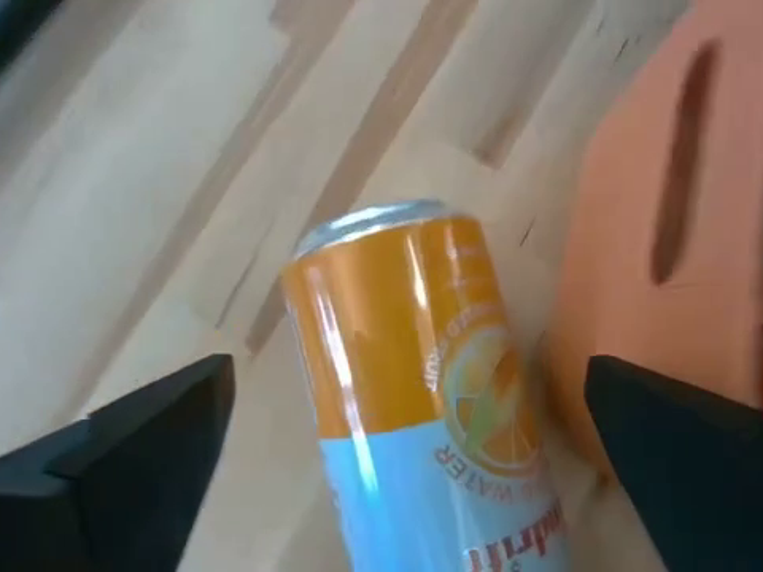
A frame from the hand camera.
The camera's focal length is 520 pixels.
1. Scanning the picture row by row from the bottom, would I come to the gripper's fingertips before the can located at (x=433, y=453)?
no
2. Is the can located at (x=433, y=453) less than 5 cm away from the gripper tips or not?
yes
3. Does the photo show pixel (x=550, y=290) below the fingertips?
no
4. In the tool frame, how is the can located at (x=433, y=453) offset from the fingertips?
right: 0.5 cm / down: 2.4 cm / forward: 0.7 cm
